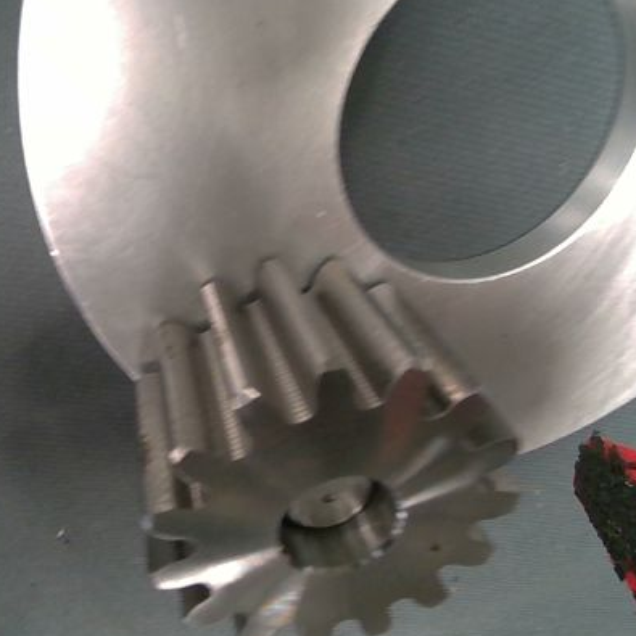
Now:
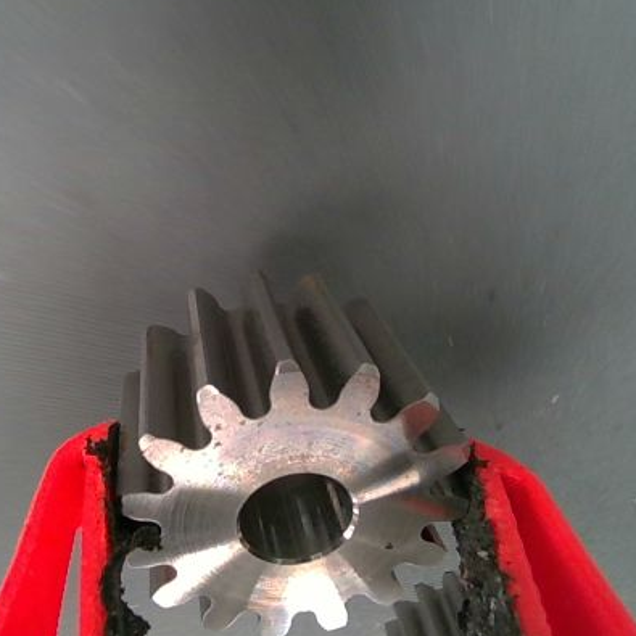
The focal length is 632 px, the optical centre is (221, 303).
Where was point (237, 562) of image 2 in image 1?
moved
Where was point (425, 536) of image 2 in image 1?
on the gripper
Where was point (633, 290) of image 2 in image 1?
out of view
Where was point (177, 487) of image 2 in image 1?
moved
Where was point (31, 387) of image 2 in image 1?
out of view
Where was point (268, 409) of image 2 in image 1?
moved
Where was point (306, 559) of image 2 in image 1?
moved
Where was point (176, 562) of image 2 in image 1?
moved
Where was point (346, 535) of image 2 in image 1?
moved
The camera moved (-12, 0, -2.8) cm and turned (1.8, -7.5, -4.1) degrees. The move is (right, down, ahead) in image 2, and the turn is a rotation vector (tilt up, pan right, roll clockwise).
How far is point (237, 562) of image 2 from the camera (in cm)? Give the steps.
In image 1: it moved, so can't triangulate
Depth ≈ 8.4 cm
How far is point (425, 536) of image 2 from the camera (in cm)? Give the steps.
In image 1: it moves with the camera, so can't triangulate
Depth ≈ 8.7 cm
